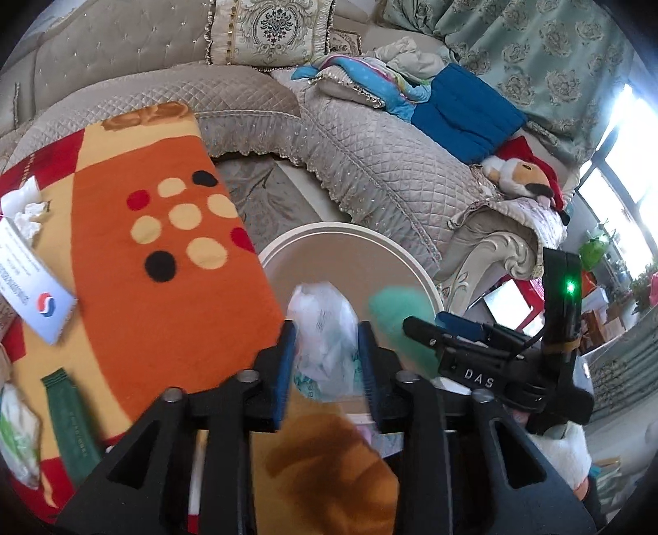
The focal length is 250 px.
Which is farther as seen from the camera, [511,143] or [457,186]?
[511,143]

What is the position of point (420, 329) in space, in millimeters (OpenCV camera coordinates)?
(75, 48, 188)

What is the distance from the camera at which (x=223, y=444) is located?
4.9 centimetres

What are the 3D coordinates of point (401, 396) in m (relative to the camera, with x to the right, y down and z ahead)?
(0.025, 0.041, 0.072)

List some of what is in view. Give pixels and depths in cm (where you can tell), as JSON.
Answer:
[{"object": "orange patterned blanket", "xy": [156, 231], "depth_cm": 19.1}, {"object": "crumpled white plastic bag", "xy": [325, 342]}, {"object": "white card", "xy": [29, 272]}]

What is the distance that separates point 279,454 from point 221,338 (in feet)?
0.290

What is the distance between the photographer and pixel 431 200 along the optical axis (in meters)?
0.619

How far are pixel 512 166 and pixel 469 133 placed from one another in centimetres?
21.5

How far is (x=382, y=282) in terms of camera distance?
405 mm

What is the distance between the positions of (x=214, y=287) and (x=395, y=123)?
857 mm

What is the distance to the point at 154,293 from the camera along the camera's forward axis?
16.1 centimetres

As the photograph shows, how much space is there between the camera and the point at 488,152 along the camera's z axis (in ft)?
2.502

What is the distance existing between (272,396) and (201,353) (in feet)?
0.348

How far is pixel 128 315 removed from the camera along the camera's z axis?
0.145m

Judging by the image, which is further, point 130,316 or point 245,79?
point 245,79

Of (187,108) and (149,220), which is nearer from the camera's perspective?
(149,220)

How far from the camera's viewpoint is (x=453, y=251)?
0.619 meters

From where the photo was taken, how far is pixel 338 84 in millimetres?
781
